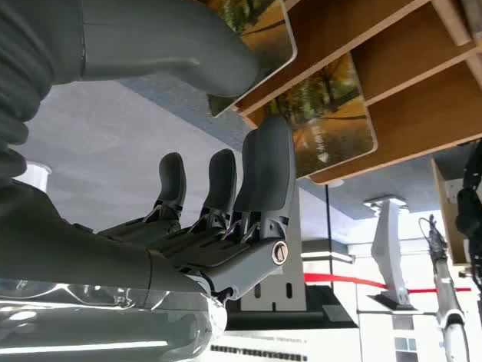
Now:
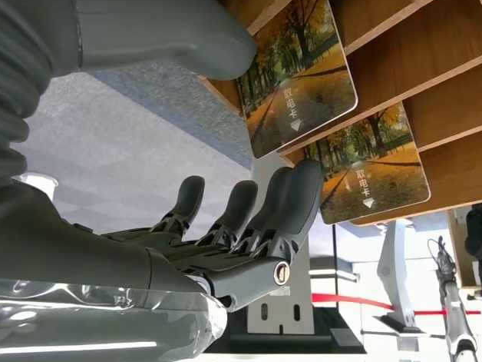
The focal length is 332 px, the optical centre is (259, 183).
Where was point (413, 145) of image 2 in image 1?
[360, 99]
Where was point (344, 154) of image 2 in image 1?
[301, 112]
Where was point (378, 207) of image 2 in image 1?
[331, 161]
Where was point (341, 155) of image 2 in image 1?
[298, 114]
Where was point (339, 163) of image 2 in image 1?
[297, 122]
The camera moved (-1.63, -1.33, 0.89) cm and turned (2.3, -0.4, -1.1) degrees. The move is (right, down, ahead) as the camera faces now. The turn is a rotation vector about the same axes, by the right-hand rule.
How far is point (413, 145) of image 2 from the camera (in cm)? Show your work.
Same point in image 1: (360, 99)
Lens distortion: small
Without the rotation = (360, 99) rotated by (-2.3, 0.4, 1.1) degrees = (363, 115)
Parallax in x = 363 - 413 = -50 px
Pixels from centre = 363 - 259 = 104 px
Depth = (focal length * move right - pixels from centre * move ahead) / parallax = (332 * (-1.63) - 104 * 0.89) / (-50) = (-541.16 - 92.56) / (-50) = -633.72 / (-50) = 12.7 cm
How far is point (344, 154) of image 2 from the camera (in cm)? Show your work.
Same point in image 1: (301, 112)
Lens distortion: small
Without the rotation = (301, 112) rotated by (-2.3, 0.4, 1.1) degrees = (304, 127)
Parallax in x = 304 - 344 = -40 px
Pixels from centre = 304 - 259 = 45 px
Depth = (focal length * move right - pixels from centre * move ahead) / parallax = (332 * (-1.63) - 45 * 0.89) / (-40) = (-541.16 - 40.05) / (-40) = -581.21 / (-40) = 14.5 cm
